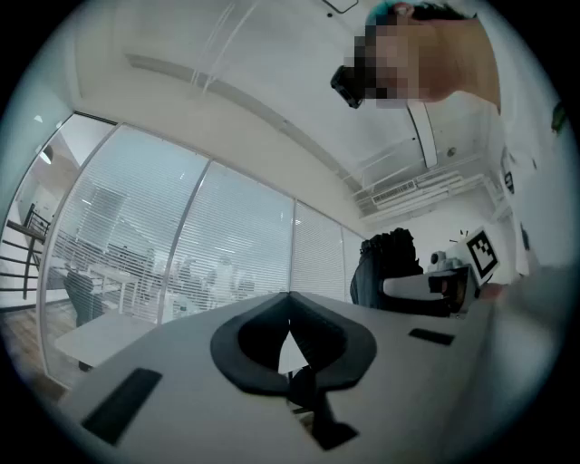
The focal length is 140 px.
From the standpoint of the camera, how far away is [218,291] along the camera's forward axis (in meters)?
0.976

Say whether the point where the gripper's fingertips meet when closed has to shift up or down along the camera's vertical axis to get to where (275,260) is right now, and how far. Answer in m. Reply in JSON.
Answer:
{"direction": "down", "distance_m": 0.253}

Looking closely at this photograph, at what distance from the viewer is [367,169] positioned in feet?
8.176

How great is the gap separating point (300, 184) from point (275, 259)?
1.168 m

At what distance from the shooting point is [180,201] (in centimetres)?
92.7

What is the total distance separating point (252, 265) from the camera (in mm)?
1223

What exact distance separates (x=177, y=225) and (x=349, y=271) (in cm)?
253.9

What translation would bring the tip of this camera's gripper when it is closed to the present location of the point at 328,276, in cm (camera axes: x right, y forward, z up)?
(54.7, 176.7, -61.0)

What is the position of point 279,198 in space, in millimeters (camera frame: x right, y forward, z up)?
(-127, 1630, 402)

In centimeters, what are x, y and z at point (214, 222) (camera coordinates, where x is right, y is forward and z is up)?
(-64.9, 108.5, 7.3)

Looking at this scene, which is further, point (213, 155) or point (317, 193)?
point (317, 193)

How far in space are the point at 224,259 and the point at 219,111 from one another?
1.790 metres

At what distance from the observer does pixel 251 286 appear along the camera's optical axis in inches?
45.70

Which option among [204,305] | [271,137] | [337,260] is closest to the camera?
[204,305]

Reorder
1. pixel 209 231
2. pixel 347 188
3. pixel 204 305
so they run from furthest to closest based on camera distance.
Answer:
pixel 347 188
pixel 209 231
pixel 204 305

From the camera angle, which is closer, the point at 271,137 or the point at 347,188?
the point at 271,137

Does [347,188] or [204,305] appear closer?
[204,305]

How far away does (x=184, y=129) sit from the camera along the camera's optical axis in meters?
0.991

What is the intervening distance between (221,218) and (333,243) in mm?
1682

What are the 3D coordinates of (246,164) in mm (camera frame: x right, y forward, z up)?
(-494, 1410, 750)

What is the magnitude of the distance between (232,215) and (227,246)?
0.301 meters

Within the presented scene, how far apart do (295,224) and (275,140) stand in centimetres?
130.7

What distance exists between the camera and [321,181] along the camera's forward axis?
2.367 metres

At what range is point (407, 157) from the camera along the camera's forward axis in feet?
6.400

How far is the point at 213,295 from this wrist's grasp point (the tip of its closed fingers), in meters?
1.127

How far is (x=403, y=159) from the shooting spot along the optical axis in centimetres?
201.2

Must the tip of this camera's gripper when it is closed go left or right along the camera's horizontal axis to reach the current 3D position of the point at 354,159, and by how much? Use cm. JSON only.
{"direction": "right", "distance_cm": 124.3}
